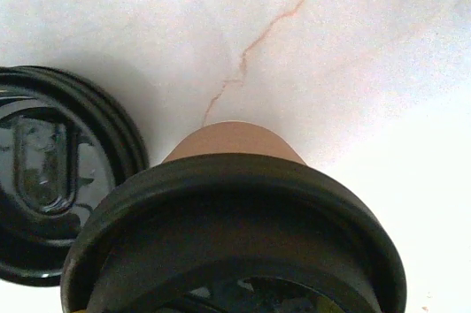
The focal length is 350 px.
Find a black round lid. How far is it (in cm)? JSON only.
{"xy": [42, 144], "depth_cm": 14.4}
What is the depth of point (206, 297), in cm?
6.9
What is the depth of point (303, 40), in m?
0.15
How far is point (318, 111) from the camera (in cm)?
16.8
